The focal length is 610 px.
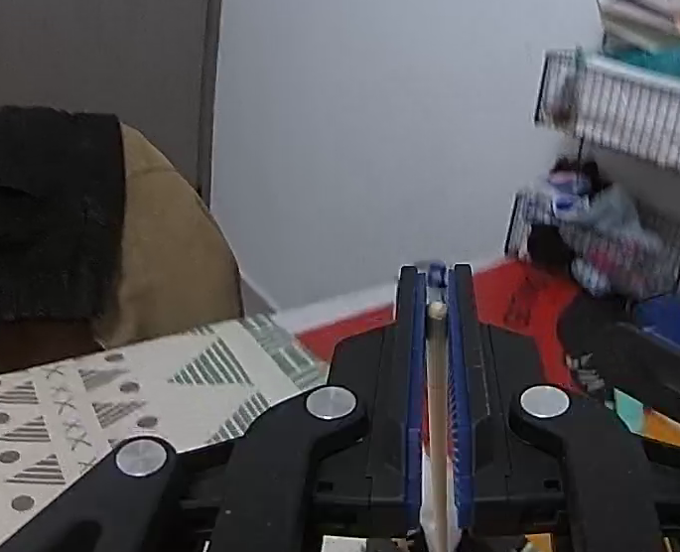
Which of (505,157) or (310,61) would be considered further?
(310,61)

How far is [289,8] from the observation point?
1384 mm

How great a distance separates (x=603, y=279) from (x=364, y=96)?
0.70 m

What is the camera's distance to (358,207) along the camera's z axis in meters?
1.35

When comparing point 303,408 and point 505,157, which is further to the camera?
point 505,157

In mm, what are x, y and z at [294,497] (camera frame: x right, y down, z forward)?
(-6, 28, 73)

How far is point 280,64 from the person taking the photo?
146.9 cm

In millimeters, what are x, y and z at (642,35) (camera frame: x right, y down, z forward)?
(361, -277, 622)

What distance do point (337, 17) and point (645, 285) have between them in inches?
35.45

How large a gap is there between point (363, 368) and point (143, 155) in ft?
2.04

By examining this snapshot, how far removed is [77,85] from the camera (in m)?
1.54

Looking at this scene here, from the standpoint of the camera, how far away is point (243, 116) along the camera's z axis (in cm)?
168.3

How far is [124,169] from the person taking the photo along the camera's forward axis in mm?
636

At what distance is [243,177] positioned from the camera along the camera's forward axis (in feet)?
5.78

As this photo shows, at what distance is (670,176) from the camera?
0.74 metres

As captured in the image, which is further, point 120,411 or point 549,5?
point 549,5

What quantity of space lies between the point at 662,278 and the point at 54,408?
0.66 metres

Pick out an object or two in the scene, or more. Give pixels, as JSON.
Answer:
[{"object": "wooden-handled utensil", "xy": [437, 407]}]
